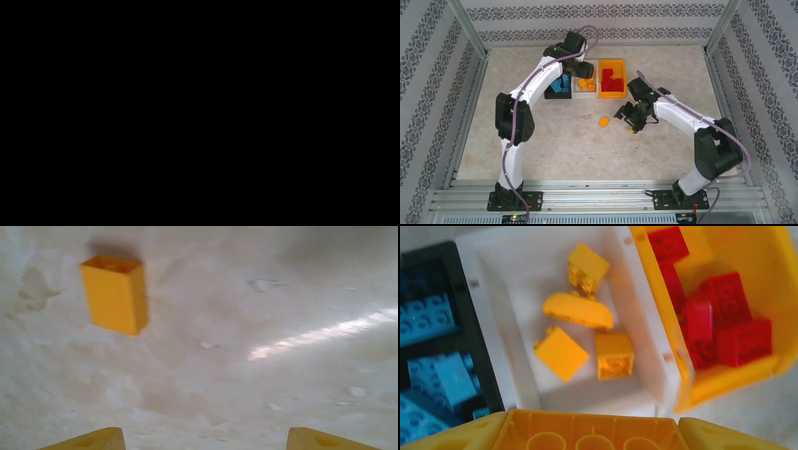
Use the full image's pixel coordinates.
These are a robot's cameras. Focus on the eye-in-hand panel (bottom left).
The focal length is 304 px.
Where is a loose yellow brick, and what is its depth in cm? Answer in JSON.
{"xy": [115, 293], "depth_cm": 15.9}
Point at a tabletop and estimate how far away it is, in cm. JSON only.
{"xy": [304, 255], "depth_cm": 12.7}
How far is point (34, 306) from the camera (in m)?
0.220
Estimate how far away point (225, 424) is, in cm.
20.5
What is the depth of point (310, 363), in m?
0.154
